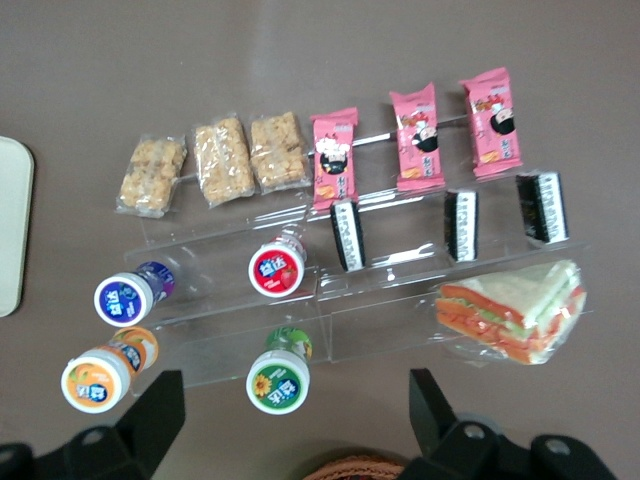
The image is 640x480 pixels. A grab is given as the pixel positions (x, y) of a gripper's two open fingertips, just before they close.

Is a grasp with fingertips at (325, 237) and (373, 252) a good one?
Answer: Yes

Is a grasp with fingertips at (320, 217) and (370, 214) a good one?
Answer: Yes

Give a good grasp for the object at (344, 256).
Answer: [[325, 238], [370, 229]]

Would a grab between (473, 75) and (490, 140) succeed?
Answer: No

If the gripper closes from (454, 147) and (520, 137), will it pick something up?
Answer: Yes

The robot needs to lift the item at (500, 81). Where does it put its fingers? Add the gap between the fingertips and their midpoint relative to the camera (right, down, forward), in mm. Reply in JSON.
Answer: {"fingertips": [[452, 129], [517, 127]], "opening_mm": 83, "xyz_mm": [206, -144, 491]}

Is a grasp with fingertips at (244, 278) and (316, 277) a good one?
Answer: Yes

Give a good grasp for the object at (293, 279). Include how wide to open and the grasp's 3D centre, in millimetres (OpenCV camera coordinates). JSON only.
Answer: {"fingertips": [[250, 244], [308, 284]], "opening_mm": 76, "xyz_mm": [-48, 26, 418]}

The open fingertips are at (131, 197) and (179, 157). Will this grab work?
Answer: No

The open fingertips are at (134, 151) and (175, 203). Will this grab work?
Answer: No

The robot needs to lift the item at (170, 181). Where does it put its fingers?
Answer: [[124, 169], [186, 183]]

